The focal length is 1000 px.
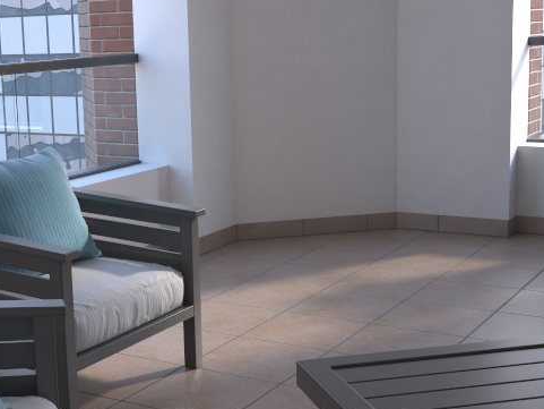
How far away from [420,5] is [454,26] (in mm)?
234

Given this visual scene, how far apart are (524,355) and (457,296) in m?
2.24

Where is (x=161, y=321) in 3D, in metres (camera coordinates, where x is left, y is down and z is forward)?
(0.38, 0.40, 3.46)

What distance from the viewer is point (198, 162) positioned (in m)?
5.41

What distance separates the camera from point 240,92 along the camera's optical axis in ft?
18.7

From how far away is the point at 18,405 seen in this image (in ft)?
7.47

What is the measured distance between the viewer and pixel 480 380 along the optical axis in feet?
7.38

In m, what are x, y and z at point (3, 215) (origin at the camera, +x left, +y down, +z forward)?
(0.90, 0.04, 3.32)

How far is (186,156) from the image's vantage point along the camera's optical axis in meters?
5.37

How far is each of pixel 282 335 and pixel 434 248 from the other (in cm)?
174

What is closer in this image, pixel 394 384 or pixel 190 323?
pixel 394 384

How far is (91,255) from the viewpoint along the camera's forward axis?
11.9 feet

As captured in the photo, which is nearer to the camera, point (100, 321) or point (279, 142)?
point (100, 321)

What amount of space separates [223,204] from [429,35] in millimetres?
1512

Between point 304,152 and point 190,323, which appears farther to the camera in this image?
point 304,152

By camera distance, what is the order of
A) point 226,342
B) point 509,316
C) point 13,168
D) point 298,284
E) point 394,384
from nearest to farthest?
point 394,384
point 13,168
point 226,342
point 509,316
point 298,284

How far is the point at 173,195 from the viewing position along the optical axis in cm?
545

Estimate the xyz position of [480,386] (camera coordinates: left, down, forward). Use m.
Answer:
(-0.44, 0.39, 2.21)

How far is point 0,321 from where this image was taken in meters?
2.37

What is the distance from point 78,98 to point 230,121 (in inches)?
39.4

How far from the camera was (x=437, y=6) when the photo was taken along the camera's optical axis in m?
5.78

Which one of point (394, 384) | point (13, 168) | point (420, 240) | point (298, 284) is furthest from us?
point (420, 240)

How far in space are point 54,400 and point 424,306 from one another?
2386 millimetres
